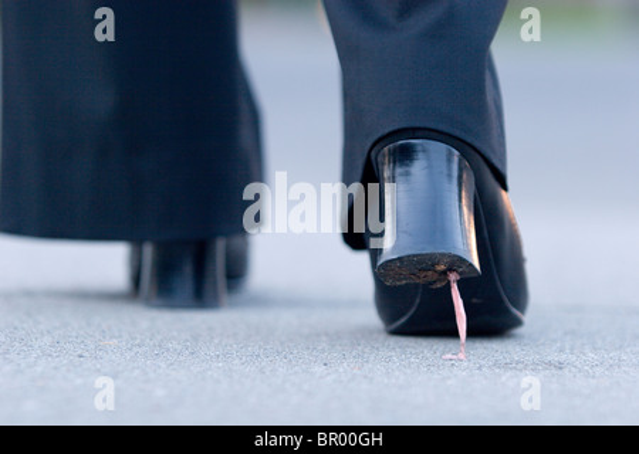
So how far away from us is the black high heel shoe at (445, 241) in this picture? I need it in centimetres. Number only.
89.3

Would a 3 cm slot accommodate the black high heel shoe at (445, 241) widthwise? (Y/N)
N.

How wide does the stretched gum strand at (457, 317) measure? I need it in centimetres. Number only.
0.5

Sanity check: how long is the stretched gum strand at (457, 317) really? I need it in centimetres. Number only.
4.6

